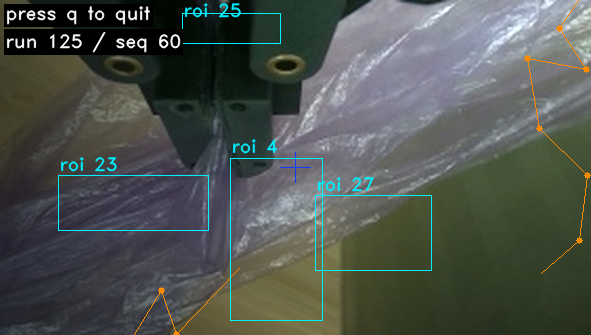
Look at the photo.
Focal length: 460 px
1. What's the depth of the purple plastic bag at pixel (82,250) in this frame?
0.120m
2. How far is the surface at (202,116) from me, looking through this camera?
0.081m
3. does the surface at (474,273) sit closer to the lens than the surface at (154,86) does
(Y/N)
N
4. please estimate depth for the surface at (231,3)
0.081m
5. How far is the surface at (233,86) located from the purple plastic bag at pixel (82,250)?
0.074m
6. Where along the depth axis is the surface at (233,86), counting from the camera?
0.077m
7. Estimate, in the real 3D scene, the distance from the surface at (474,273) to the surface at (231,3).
0.114m
